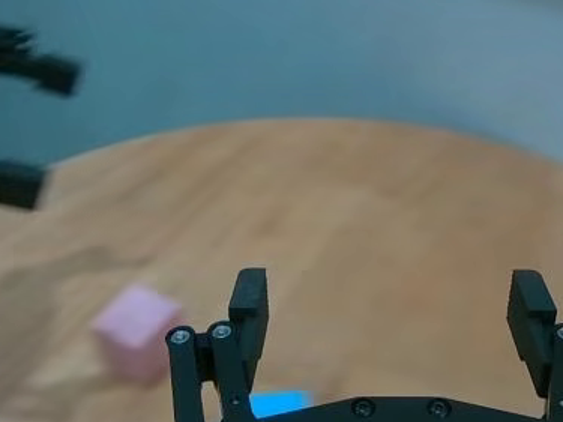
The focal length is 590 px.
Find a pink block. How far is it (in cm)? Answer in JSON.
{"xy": [134, 322], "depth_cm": 28.1}
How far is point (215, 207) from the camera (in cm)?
40.5
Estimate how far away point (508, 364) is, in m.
0.305
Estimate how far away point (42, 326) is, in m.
0.313
